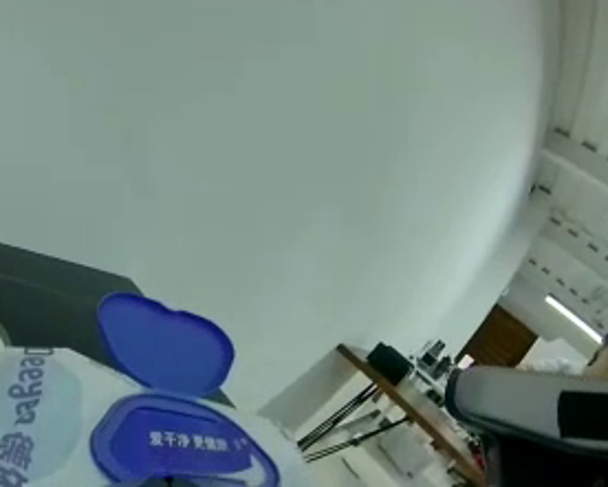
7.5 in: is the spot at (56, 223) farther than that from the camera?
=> yes
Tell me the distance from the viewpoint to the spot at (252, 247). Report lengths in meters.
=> approximately 0.556 m
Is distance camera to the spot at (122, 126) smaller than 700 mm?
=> yes
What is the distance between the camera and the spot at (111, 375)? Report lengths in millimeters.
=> approximately 149 mm
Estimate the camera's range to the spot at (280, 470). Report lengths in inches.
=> approximately 6.8 in
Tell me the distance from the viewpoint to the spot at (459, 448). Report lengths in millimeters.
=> approximately 1022 mm
